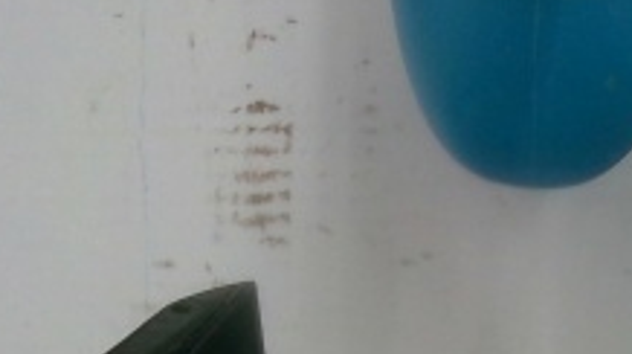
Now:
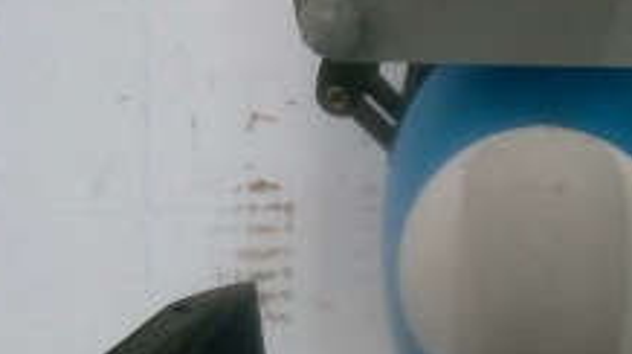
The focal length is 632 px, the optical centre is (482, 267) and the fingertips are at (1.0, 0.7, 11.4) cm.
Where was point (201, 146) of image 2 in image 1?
[199, 65]
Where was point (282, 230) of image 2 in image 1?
[281, 152]
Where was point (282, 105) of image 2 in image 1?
[282, 24]
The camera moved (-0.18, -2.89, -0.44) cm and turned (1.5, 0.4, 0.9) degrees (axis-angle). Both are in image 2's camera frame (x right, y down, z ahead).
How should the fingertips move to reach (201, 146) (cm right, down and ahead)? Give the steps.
Match in image 1: (199, 65)
Lens distortion: small
With the camera's turn undone = (199, 65) rotated by (-1.5, -0.4, -0.9) degrees = (193, 87)
Disparity in y = 87 - 146 = -59 px
Pixels from centre = 87 - 267 = -180 px
Depth = (focal length * move down - pixels from centre * move ahead) / disparity = (632 * (-2.89) - (-180) * (-0.44)) / (-59) = (-1826.48 - 79.2) / (-59) = -1905.68 / (-59) = 32.3 cm
Right of the camera = (x - centre x) * depth / focal length = (201 - 482) * 32.3 / 632 = -14.4 cm
Down from the camera = (y - centre y) * depth / focal length = (146 - 267) * 32.3 / 632 = -6.2 cm
From the fingertips = (right, down, depth) - fingertips = (-14.4, -6.2, 32.3) - (1.0, 0.7, 11.4) = (-15.4, -6.9, 20.9) cm
Between the fingers? no
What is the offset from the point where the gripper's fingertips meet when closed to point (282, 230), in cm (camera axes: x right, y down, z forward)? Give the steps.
Match in image 1: (281, 152)
Lens distortion: small
With the camera's turn undone = (281, 152) rotated by (-1.5, -0.4, -0.9) degrees = (275, 172)
Disparity in y = 172 - 230 = -58 px
Pixels from centre = 172 - 267 = -95 px
Depth = (focal length * move down - pixels from centre * move ahead) / disparity = (632 * (-2.89) - (-95) * (-0.44)) / (-58) = (-1826.48 - 41.8) / (-58) = -1868.28 / (-58) = 32.2 cm
Right of the camera = (x - centre x) * depth / focal length = (282 - 482) * 32.2 / 632 = -10.2 cm
Down from the camera = (y - centre y) * depth / focal length = (230 - 267) * 32.2 / 632 = -1.9 cm
From the fingertips = (right, down, depth) - fingertips = (-10.2, -1.9, 32.2) - (1.0, 0.7, 11.4) = (-11.2, -2.6, 20.8) cm
Between the fingers? no
